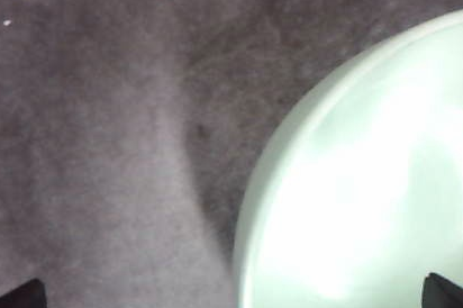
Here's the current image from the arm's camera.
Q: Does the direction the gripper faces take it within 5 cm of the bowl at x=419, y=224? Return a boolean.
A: false
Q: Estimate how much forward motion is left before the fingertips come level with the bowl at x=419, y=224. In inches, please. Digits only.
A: 2.4
